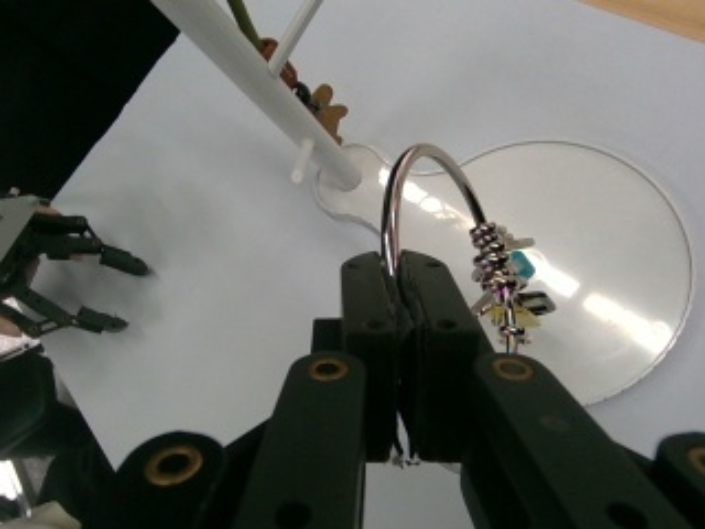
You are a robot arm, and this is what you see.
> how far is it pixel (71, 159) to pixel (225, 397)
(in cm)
Somewhere around 111.9 centimeters.
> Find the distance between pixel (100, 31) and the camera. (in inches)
It's about 44.1 inches away.
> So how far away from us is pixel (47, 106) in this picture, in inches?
Depth: 44.3 inches.
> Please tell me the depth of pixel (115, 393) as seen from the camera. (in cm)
Roughly 41.6 centimeters from the viewpoint.
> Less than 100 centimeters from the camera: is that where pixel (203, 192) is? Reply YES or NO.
YES
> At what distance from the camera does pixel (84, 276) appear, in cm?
About 47.1 centimeters from the camera.
